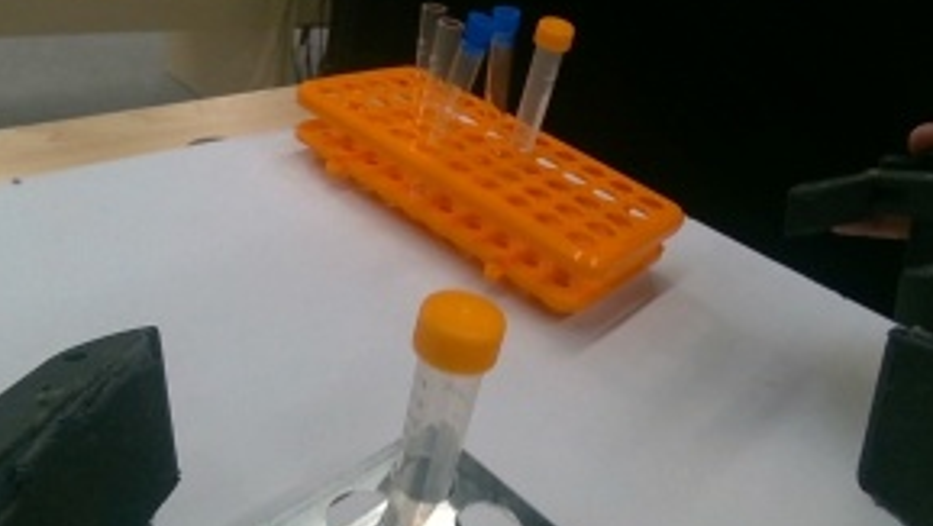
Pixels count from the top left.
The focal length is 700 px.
<question>If the image is covered over from the bottom upward, is the blue cap at (505, 14) hidden before the orange cap at (460, 330)?</question>
<answer>no</answer>
<question>Would the lens need a shorter focus distance for the blue cap at (505, 14) than for the orange cap at (460, 330)?</question>
<answer>no</answer>
